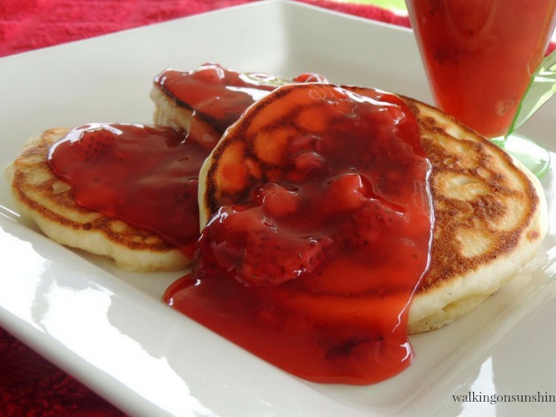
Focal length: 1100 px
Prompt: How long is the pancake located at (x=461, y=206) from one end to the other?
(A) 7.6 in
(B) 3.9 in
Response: B

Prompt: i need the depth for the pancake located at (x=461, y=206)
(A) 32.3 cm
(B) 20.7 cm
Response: A

